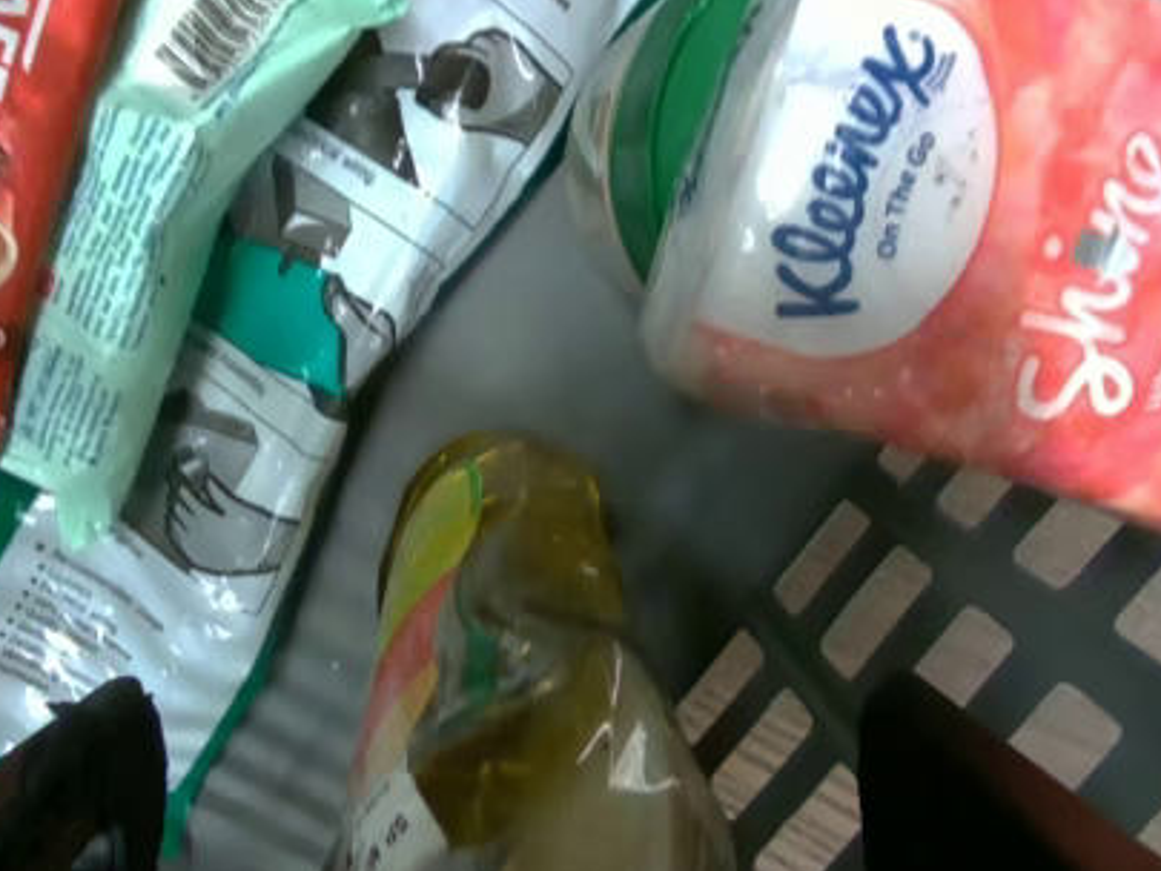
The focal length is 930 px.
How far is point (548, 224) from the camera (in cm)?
19.7
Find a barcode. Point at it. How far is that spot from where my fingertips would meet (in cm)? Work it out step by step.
Where the fingertips would meet: pixel (523, 727), depth ≈ 9.5 cm
Barcode: pixel (222, 27), depth ≈ 15.7 cm
Ahead = object depth − fingertip depth = 15.7 − 9.5 = 6.2 cm
Right of the fingertips ≈ -5.2 cm
Down from the fingertips ≈ -9.7 cm
Straight-line distance = √(ahead² + right² + down²) = √(6.2² + (-5.2)² + (-9.7)²) = 12.6 cm
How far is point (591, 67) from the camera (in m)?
0.182
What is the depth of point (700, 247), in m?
0.098
